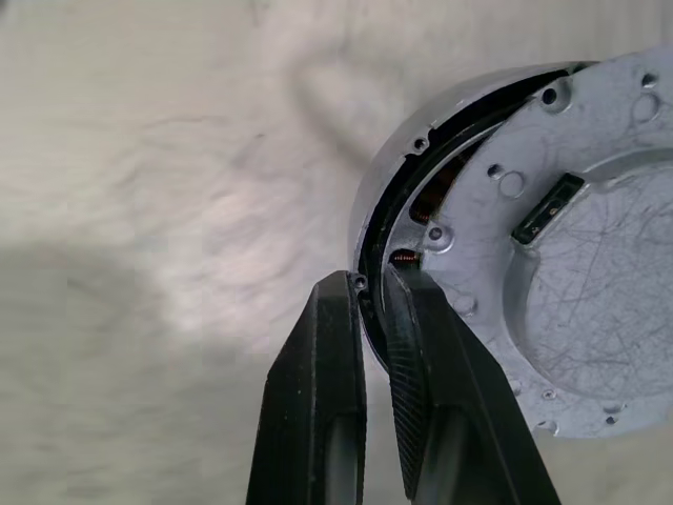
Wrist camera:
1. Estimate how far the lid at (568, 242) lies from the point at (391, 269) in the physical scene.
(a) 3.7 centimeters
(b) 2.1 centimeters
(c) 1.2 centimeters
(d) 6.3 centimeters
a
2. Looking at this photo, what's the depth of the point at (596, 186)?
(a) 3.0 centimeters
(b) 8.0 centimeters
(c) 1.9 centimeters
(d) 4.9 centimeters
b
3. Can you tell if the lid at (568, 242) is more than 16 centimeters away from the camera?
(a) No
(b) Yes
a
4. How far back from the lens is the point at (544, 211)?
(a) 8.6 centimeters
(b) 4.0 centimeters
a
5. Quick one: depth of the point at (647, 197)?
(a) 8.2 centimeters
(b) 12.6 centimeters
a
